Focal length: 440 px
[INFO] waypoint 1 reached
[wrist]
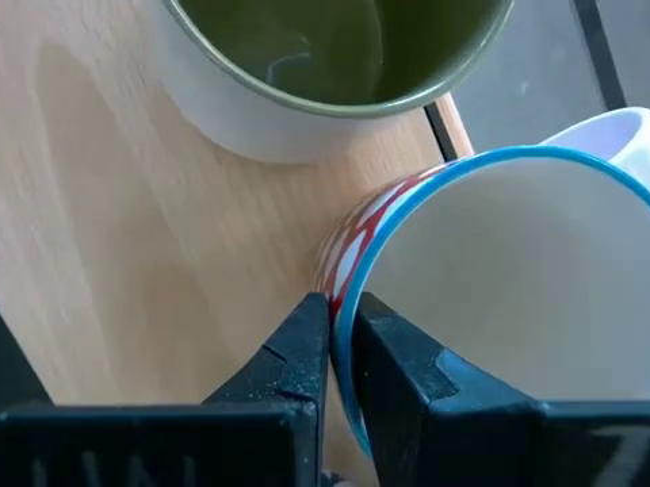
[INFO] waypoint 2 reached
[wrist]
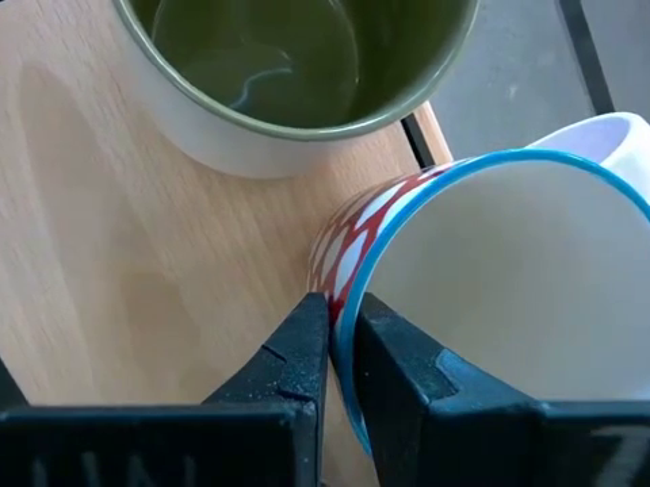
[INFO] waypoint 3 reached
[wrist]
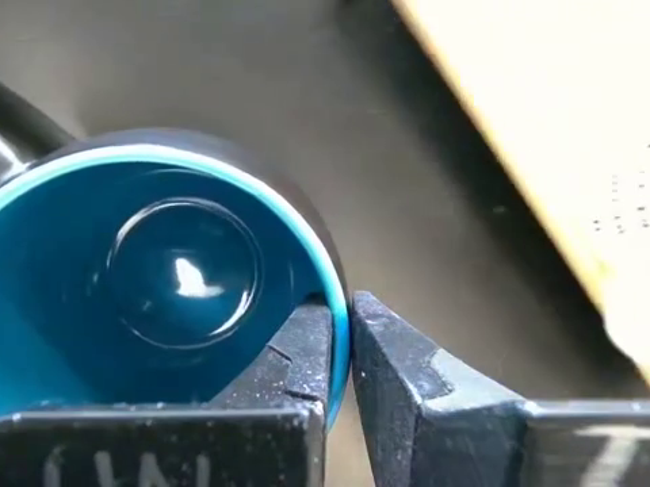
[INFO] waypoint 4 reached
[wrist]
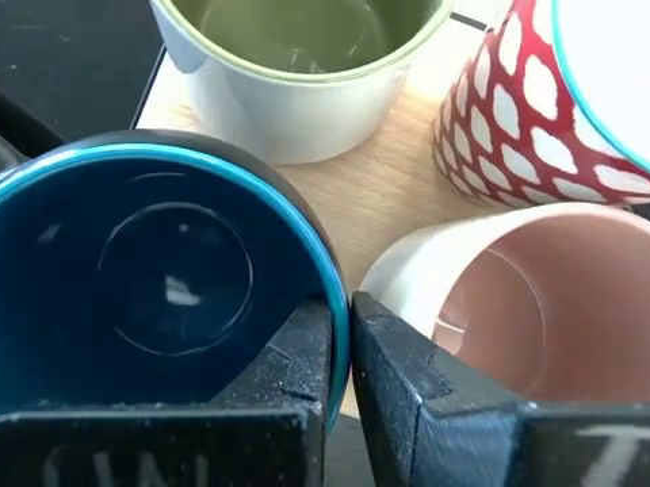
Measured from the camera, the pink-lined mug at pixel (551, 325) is 21.1cm away.
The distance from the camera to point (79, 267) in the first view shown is 16.8cm.
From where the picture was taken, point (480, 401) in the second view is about 5.8cm away.
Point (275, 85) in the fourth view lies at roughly 11.9cm from the camera.
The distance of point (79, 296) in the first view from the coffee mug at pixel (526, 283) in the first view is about 16.1cm.
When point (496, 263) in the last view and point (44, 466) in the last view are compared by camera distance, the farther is point (496, 263) in the last view.
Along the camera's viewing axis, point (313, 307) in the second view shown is 9.4cm out.
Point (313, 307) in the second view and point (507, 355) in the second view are 7.7cm apart.
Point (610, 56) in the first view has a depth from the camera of 127.1cm.
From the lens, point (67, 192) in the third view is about 10.7cm away.
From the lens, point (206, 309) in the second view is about 18.9cm away.
